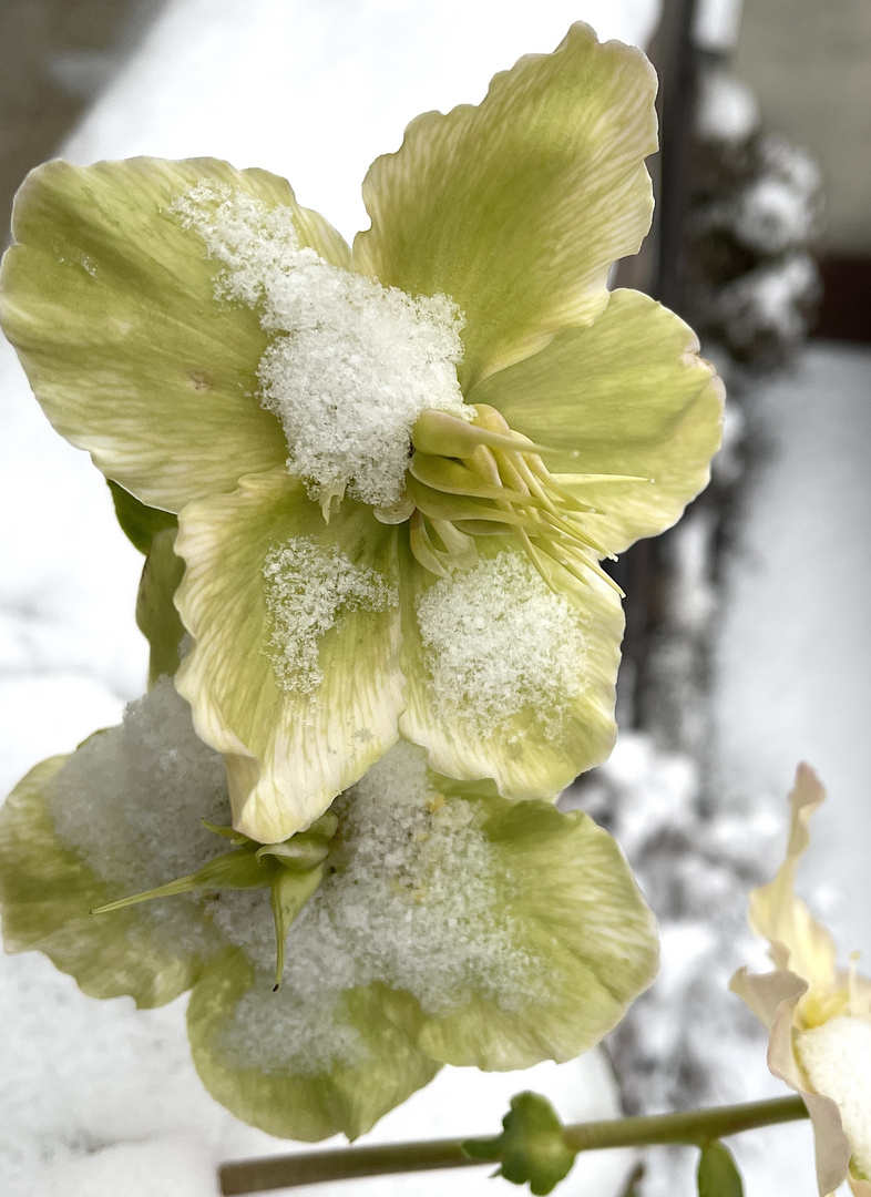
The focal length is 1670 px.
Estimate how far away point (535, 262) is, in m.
0.17
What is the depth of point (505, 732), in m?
0.17
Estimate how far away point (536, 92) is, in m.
0.16
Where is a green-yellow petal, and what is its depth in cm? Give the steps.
Pixel: (287, 645)
Endpoints: (276, 473), (301, 828)
Apparent span = sqrt((301 - 276)^2 + (828 - 473)^2) = 356 px
Physical span ≈ 3.5 cm
Distance from the camera = focal length * physical span / apparent span = 1670 * 3.5 / 356 = 16.4 cm
